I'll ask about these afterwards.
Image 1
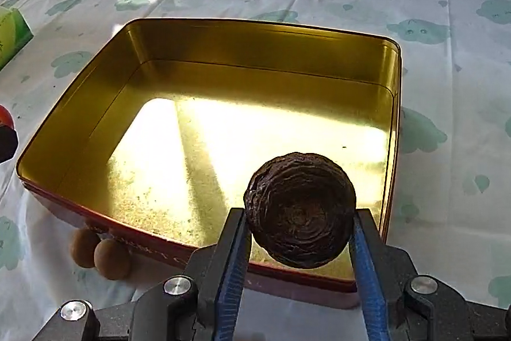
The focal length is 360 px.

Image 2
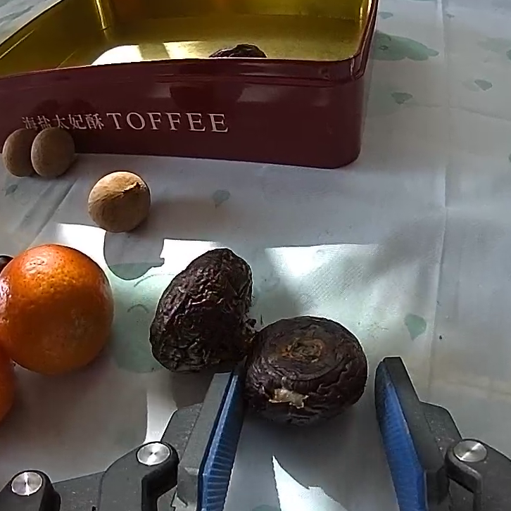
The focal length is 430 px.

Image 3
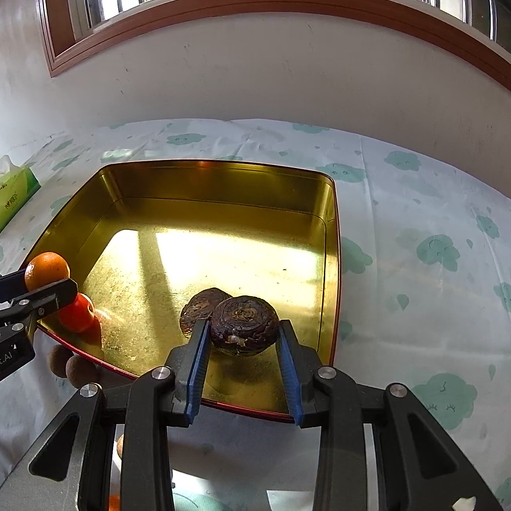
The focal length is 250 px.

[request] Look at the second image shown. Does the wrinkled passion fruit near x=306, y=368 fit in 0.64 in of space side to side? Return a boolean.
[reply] False
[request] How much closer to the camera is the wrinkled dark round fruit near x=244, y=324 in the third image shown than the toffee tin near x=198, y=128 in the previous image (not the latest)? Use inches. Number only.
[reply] 2.7
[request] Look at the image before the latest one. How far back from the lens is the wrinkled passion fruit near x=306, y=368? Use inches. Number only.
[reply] 4.2
